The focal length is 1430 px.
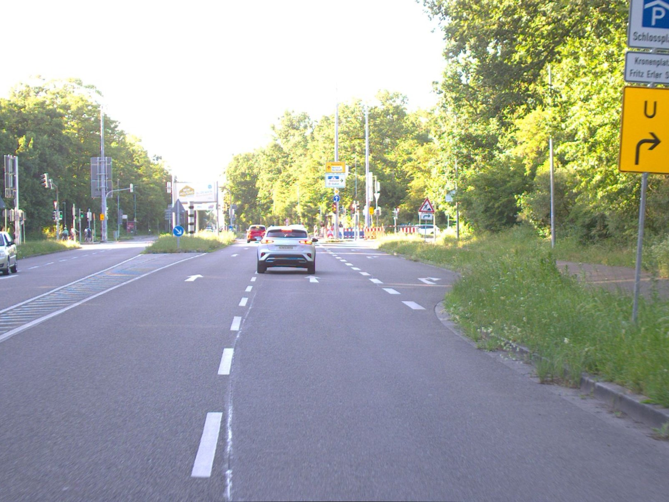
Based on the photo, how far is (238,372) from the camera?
572 inches

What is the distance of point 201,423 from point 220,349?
648cm

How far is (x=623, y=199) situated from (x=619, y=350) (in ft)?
110

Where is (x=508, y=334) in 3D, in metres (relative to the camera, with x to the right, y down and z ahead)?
(2.20, 1.04, 18.11)

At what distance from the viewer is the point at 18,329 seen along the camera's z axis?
19.5 m

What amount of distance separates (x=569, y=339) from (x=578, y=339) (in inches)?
33.9

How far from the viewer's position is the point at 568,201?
61.4 m

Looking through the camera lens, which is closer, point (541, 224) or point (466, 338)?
point (466, 338)

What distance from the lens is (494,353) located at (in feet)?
57.2

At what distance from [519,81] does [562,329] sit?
71.5 ft

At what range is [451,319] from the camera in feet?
77.2

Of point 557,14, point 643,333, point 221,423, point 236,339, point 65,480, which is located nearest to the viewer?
point 65,480

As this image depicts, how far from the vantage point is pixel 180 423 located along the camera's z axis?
10.8m

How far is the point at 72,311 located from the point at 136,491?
53.5 feet

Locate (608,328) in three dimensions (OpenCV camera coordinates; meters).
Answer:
(2.69, 0.75, 14.07)

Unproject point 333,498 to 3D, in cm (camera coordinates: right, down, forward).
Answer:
(-1, 137, 798)

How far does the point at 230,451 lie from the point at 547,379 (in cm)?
577

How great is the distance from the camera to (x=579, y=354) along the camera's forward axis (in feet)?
45.6

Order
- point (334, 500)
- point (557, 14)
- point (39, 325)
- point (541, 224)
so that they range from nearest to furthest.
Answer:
1. point (334, 500)
2. point (39, 325)
3. point (557, 14)
4. point (541, 224)

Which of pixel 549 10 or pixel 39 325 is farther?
pixel 549 10

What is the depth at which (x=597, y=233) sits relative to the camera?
54.1 metres

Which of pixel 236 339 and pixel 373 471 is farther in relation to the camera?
pixel 236 339

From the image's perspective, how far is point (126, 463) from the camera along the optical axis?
8.97m
